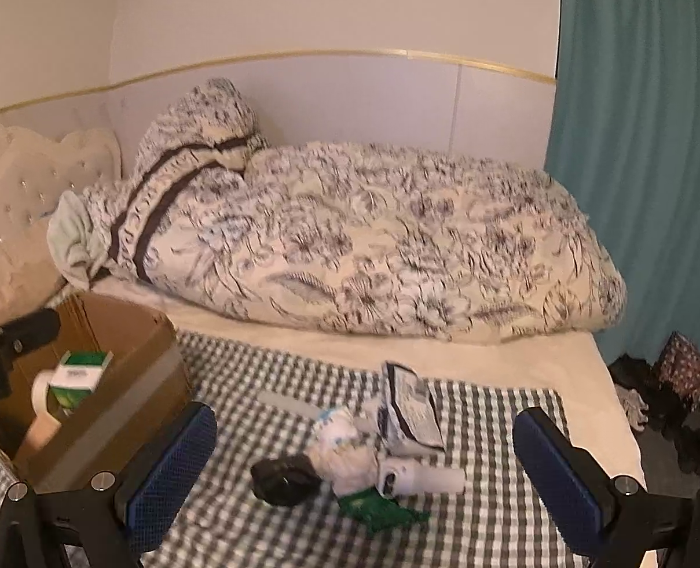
Looking through the camera, the point at column 261, row 235 is about 64 cm away.
Between the white crumpled pack at column 344, row 450 and the point at column 498, row 74, the object deeper in the scene is the point at column 498, row 74.
Of the point at column 306, row 258 and the green wrapper at column 378, row 511, the more distant from the viewpoint is the point at column 306, row 258.
The white tube at column 425, row 479 has a depth from the camera of 35 cm.
Between the point at column 670, row 289 and the black pouch at column 283, row 482, the one that comes first in depth is the black pouch at column 283, row 482.
In camera coordinates, the foil sachet at column 410, row 407 has a depth of 42 cm.
The photo places the open cardboard box at column 147, row 372 at a depth of 36 cm.
The white crumpled pack at column 344, row 450 lies at a distance from the black pouch at column 283, row 482 of about 8 cm.
